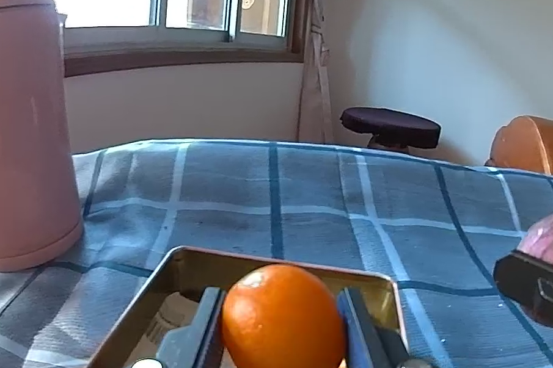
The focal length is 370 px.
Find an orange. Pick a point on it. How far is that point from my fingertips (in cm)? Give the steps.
Where the fingertips would meet: at (280, 301), depth ≈ 13.1 cm
Orange: at (284, 335), depth ≈ 9.4 cm
Ahead = object depth - fingertip depth = 9.4 - 13.1 = -3.7 cm
Right of the fingertips ≈ 0.1 cm
Down from the fingertips ≈ 0.0 cm
Total distance = sqrt(ahead^2 + right^2 + down^2) = sqrt((-3.7)^2 + 0.1^2 + 0.0^2) = 3.7 cm
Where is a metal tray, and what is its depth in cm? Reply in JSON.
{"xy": [189, 270], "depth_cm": 25.2}
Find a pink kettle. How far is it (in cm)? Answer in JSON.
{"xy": [9, 198], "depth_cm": 24.9}
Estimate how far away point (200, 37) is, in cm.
153.6
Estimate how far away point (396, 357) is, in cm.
8.3
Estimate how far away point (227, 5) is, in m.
1.662
